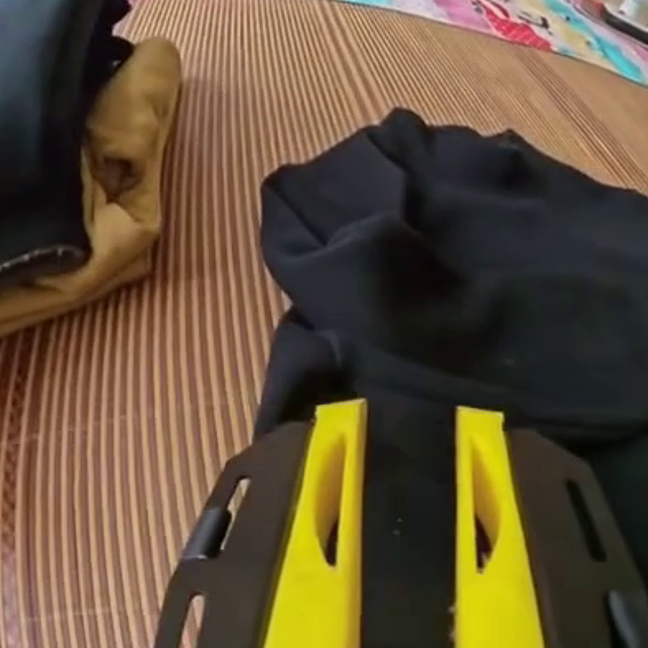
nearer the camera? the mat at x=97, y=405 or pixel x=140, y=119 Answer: The mat at x=97, y=405.
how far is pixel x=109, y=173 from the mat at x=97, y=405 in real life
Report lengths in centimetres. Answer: 14.8 cm.
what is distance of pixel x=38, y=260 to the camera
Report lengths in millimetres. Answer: 246 mm.
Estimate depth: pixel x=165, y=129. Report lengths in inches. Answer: 14.4 in.
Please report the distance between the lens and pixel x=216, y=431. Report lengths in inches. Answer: 9.6 in.
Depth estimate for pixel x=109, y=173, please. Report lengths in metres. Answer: 0.290 m.
